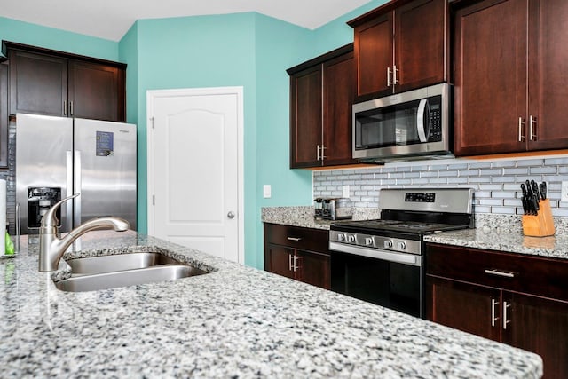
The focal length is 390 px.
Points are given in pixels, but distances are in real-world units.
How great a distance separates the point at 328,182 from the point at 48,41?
9.88 ft

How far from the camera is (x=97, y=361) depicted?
58 cm

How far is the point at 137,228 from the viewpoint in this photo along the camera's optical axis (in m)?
3.63

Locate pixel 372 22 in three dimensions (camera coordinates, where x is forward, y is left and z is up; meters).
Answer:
(2.76, -0.62, 1.17)

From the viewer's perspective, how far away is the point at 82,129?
328 centimetres

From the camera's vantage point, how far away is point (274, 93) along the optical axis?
359cm

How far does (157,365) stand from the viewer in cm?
56

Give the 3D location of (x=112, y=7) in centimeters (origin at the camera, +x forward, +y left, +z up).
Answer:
(339, 149, 157)

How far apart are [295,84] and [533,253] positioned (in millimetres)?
2500

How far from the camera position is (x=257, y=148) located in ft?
11.4

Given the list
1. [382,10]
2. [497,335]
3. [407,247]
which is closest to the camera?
[497,335]

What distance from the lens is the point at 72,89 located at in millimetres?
3674

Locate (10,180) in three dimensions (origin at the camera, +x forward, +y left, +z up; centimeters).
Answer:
(355, 248, 8)

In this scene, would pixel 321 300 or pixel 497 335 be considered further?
pixel 497 335

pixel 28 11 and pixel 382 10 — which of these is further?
pixel 28 11

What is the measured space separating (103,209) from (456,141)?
283 centimetres

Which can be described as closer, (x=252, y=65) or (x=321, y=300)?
(x=321, y=300)

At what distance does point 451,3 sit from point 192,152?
231 cm

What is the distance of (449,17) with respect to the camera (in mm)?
2314

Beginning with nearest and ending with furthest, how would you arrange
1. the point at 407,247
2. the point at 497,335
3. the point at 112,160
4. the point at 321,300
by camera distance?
the point at 321,300
the point at 497,335
the point at 407,247
the point at 112,160

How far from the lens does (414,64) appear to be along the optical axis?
2498mm

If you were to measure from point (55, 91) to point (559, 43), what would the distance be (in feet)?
12.6

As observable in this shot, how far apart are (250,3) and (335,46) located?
2.83 feet
